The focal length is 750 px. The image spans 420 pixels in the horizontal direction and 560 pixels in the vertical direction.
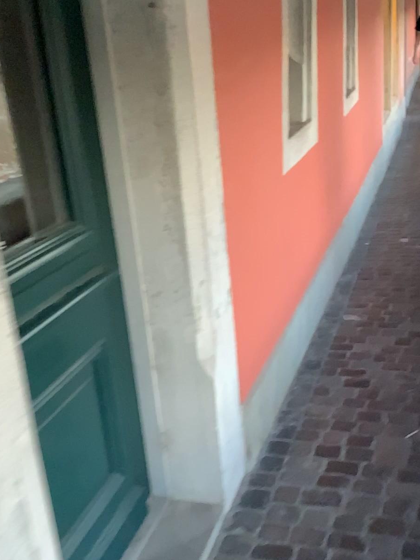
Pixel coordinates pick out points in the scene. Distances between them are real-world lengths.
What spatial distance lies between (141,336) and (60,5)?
89cm

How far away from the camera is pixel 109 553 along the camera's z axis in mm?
1975

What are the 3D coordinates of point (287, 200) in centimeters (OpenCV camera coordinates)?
(32, -32, 306)

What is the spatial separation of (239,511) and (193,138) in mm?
1129

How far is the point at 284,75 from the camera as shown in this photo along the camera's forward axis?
2.93 metres

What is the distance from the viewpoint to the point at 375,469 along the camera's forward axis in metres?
2.42

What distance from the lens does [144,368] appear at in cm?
218

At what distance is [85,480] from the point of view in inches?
74.5

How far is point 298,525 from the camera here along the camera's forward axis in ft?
7.12

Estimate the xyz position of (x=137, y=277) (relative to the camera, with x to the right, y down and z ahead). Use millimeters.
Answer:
(-200, -6, 2084)

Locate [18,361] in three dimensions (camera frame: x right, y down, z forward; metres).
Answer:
(-0.30, 0.13, 1.19)

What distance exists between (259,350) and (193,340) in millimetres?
555

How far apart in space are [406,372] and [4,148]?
219 centimetres

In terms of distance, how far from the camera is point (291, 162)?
316 cm

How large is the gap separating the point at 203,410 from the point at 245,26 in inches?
47.5

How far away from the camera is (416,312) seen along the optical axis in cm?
374

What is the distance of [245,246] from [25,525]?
4.62 ft

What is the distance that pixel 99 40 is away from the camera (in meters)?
1.87
